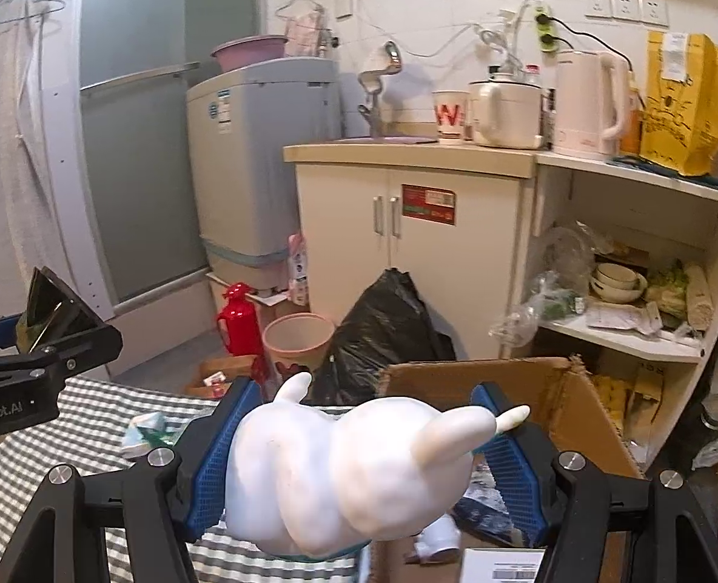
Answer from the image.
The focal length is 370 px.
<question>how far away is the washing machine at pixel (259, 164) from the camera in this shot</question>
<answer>43.3 inches</answer>
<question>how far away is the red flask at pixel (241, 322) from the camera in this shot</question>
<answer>47.4 inches</answer>
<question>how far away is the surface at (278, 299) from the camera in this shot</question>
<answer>51.0 inches</answer>
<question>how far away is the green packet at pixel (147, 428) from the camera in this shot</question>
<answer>15.2 inches</answer>
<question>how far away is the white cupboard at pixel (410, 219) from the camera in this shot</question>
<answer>34.9 inches</answer>
